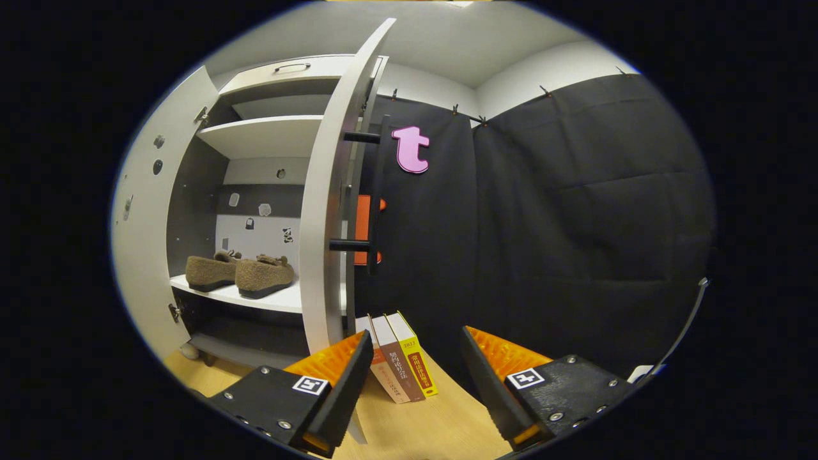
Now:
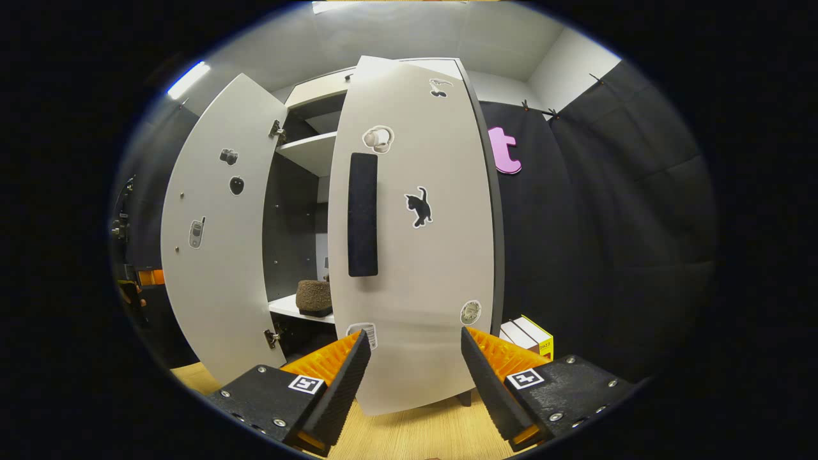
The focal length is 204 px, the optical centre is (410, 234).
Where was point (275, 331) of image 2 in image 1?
[176, 306]
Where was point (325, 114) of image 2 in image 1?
[252, 100]
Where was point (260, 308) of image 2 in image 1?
[163, 282]
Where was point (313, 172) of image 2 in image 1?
[225, 155]
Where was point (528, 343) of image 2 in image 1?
[389, 340]
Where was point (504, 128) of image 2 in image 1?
[421, 129]
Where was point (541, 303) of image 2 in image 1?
[430, 301]
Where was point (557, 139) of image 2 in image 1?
[475, 145]
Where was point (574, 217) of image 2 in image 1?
[475, 221]
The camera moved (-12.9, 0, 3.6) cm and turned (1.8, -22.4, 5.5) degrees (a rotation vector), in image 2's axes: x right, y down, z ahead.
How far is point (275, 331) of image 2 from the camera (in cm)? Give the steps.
Same point in image 1: (176, 306)
Lens distortion: too large to triangulate
Depth ≈ 37.7 cm
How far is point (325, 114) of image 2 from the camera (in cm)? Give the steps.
Same point in image 1: (252, 100)
Lens distortion: too large to triangulate
Depth ≈ 49.9 cm
